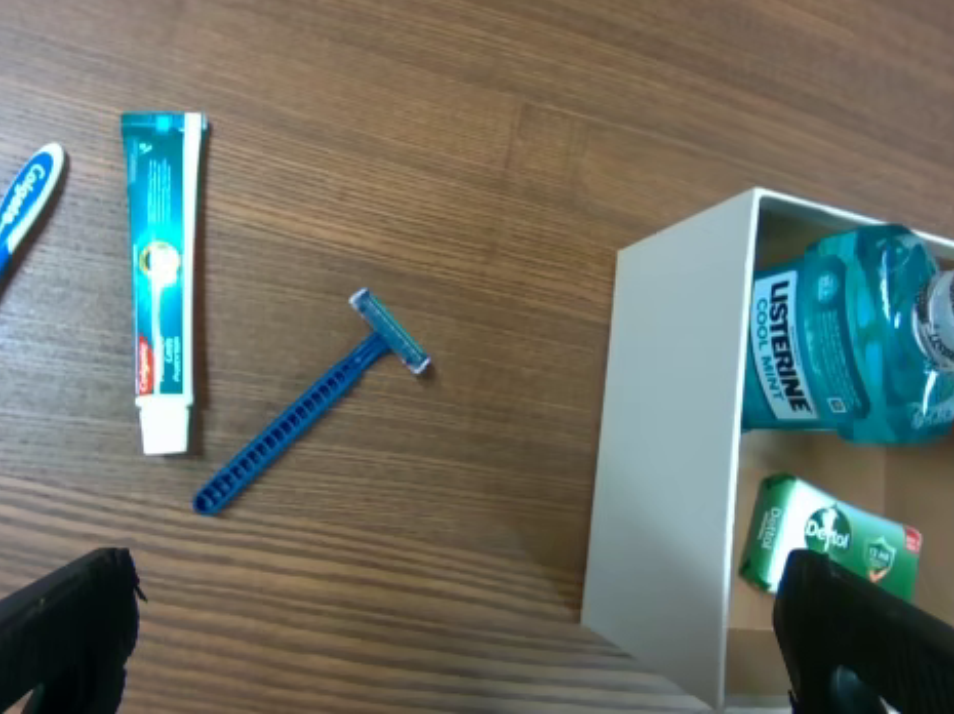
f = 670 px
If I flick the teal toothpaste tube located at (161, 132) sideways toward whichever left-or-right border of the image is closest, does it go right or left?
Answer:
left
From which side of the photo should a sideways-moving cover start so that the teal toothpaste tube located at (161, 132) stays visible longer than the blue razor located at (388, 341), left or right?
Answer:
right
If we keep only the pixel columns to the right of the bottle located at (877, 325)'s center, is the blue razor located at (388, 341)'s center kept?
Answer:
no
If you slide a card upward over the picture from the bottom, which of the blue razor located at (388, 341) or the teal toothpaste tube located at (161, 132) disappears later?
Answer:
the teal toothpaste tube
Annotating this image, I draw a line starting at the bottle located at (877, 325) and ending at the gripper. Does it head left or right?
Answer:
left
